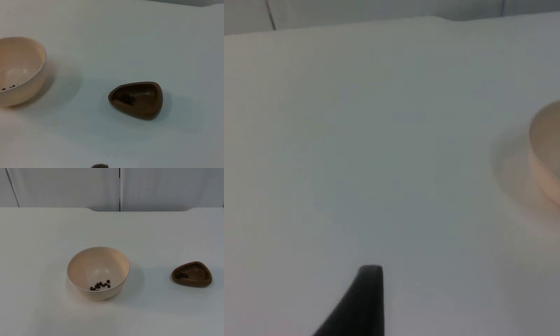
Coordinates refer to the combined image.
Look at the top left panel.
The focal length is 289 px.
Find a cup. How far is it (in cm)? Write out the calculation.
Position in the image: (147, 99)
Edges: (109, 101), (162, 101)
Apparent span = 162 - 109 = 53 px
Actual span ≈ 9.2 cm
Distance from the camera = focal length × actual span / apparent span = 289 × 9.2 / 53 = 50.2 cm
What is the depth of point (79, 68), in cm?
58.8
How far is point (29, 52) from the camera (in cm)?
56.0
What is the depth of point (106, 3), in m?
0.75
